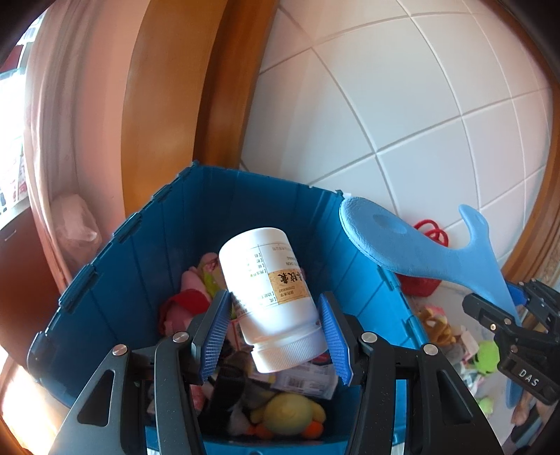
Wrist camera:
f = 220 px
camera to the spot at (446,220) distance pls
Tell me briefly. It's 69.4 cm away.
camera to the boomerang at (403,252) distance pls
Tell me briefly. It's 10.9 cm away.
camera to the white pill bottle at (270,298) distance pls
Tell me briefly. It's 10.5 cm away.
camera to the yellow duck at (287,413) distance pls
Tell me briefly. It's 22.4 cm away.
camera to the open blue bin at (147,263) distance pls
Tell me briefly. It's 29.5 cm away.
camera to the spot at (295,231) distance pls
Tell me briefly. It's 62.8 cm away.
